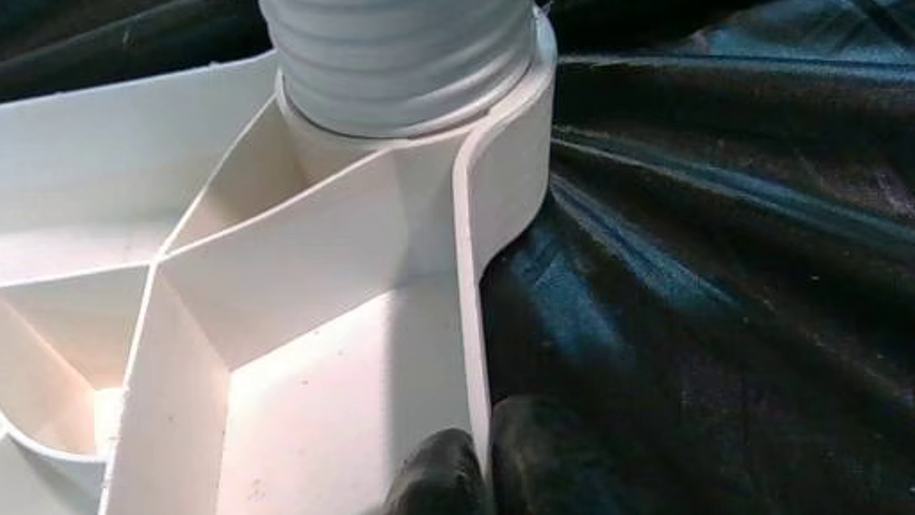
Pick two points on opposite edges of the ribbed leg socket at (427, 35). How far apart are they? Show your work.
Real size ≈ 4.5 cm
Edge pixels: (271, 35), (531, 35)
Size in pixels = 531 − 271 = 260 px
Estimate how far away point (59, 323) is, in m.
0.151
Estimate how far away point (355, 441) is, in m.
0.141
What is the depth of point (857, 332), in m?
0.129
